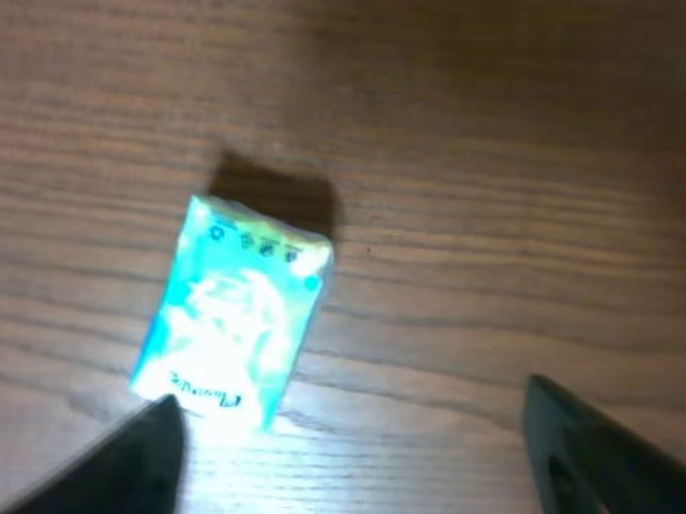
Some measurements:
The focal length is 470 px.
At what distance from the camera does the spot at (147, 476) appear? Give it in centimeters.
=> The camera is 6.8 centimeters from the spot at (147, 476).
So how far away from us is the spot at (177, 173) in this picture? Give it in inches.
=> I'd say 7.0 inches.
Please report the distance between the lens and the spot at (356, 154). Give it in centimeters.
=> The spot at (356, 154) sits about 18.2 centimeters away.
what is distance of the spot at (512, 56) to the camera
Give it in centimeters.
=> It's about 17.9 centimeters away.
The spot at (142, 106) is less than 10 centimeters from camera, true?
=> No
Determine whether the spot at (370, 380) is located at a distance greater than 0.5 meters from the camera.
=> No
